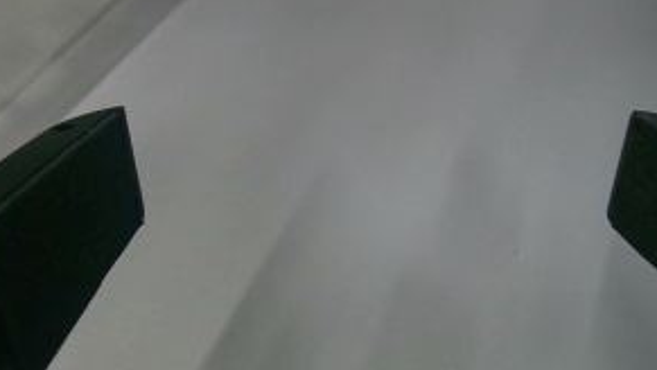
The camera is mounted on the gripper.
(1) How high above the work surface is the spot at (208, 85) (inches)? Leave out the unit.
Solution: 0.0
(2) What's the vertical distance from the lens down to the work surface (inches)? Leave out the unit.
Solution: 5.2
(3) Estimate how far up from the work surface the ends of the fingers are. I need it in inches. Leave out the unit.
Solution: 1.4
